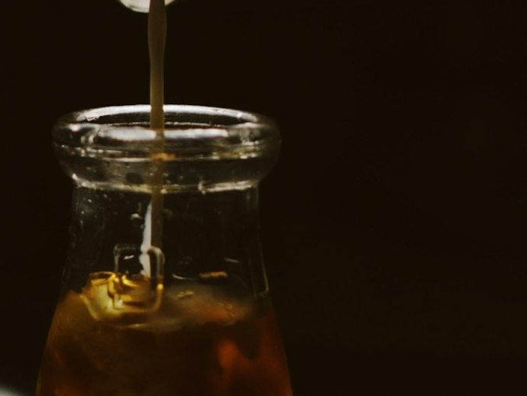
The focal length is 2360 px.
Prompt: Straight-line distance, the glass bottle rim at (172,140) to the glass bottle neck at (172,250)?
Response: Approx. 27 millimeters.

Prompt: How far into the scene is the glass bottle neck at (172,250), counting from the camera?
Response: Approx. 535 millimeters.

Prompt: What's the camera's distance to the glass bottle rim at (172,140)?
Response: Approx. 525 millimeters.

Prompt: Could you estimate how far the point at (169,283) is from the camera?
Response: Approx. 533 millimeters.

